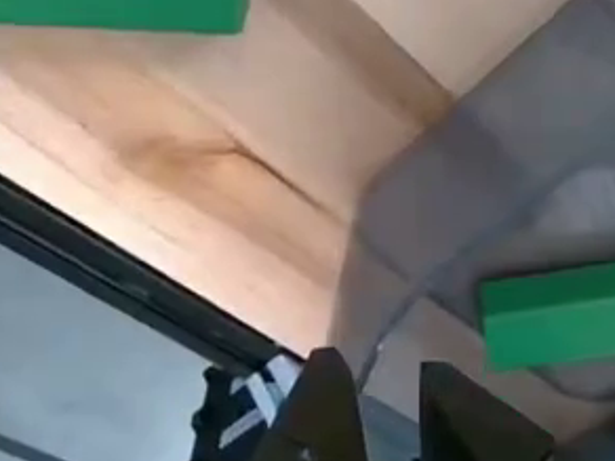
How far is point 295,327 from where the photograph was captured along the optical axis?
0.21m

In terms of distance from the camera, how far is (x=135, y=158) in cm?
17.7

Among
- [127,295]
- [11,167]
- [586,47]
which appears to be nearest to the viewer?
[586,47]

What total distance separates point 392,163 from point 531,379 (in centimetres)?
9.1

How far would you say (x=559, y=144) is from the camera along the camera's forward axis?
0.16m

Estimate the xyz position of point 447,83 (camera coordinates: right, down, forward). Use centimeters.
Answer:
(3.2, -3.4, 15.8)

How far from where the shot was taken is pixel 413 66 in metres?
0.16

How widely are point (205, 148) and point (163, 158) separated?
1.2cm

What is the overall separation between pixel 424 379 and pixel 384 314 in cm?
10.6

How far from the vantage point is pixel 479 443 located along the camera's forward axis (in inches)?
3.00

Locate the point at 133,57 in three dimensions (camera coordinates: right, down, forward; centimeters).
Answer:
(-3.9, -3.9, 16.0)

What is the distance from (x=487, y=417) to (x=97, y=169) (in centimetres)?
12.9

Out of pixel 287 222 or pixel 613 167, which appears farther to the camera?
pixel 287 222

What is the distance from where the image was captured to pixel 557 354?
0.19 metres

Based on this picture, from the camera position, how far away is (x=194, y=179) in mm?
180

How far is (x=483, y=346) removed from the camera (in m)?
0.20

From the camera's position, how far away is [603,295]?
0.571ft

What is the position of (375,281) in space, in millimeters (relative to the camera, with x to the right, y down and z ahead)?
(20, 15, 196)

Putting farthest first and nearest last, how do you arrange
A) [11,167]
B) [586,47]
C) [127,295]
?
[127,295]
[11,167]
[586,47]

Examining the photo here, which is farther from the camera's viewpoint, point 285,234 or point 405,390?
point 405,390

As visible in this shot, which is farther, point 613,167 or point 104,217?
point 104,217

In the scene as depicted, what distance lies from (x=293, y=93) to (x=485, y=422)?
0.332ft

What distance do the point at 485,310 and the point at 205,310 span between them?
0.273 ft
